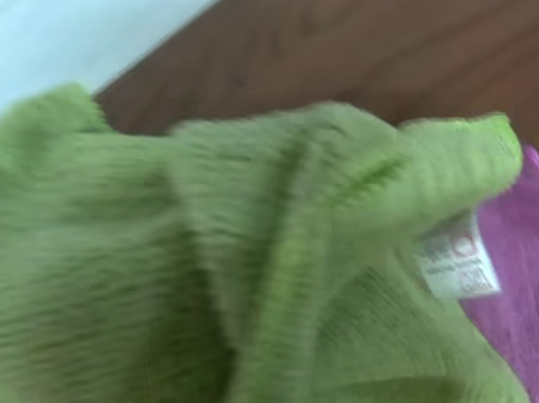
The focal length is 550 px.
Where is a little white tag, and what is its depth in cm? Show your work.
Position in the image: (454, 256)
Edge pixels: (422, 274), (485, 252)
Size in pixels = √((485 − 422)² + (274 − 252)²) = 67 px
Real size ≈ 1.9 cm
Distance = focal length × real size ÷ size in pixels = 550 × 1.9 ÷ 67 = 15.6 cm
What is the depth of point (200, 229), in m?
0.115
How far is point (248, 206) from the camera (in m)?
0.115
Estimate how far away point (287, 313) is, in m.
0.113
